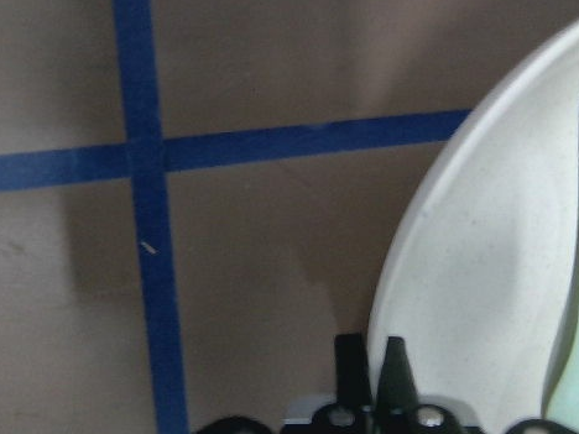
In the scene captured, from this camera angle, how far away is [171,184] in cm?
18.4

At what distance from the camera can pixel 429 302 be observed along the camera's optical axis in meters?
0.180

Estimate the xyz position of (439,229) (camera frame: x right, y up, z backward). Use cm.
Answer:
(4.5, -0.4, -17.3)

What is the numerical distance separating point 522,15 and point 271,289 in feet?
0.436

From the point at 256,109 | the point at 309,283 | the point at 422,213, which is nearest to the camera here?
the point at 422,213

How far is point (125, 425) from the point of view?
0.656ft

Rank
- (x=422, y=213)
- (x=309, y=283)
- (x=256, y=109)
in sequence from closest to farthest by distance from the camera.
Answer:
(x=422, y=213) < (x=256, y=109) < (x=309, y=283)

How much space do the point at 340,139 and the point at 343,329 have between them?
70mm

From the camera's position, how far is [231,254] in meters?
0.194

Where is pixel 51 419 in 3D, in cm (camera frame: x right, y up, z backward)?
(-7.6, -6.5, -19.3)

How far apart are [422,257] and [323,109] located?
0.058m

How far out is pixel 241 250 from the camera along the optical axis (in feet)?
0.640

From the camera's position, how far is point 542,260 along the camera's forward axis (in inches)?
7.44

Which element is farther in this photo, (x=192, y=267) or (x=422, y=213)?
(x=192, y=267)

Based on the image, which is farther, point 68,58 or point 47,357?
point 47,357

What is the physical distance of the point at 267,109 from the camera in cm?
18.5

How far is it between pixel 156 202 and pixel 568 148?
131mm

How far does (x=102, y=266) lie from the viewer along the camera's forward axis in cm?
18.5

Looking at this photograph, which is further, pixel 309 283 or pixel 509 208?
pixel 309 283

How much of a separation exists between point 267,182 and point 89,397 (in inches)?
3.56

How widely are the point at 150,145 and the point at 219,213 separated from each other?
0.031m

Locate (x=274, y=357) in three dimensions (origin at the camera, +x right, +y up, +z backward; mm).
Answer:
(-5, -50, -208)

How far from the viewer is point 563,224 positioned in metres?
0.187
